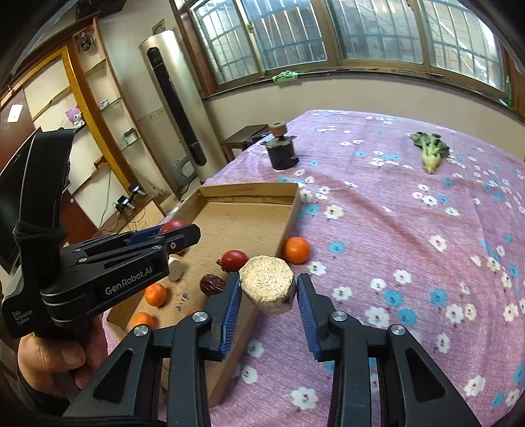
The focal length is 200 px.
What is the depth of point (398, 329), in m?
0.063
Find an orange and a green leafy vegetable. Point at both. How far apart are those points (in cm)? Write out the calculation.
Orange: at (296, 251), depth ≈ 23.0 cm
Green leafy vegetable: at (432, 147), depth ≈ 29.5 cm
Offset across the image ≈ 37.0 cm
Depth offset = 29.5 - 23.0 = 6.5 cm
Straight-line distance = √(offset across the image² + depth offset²) = √(37.0² + 6.5²) = 37.6 cm
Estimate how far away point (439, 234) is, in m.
0.193
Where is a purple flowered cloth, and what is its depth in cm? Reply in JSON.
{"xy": [412, 248], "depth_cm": 20.1}
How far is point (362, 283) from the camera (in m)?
0.198
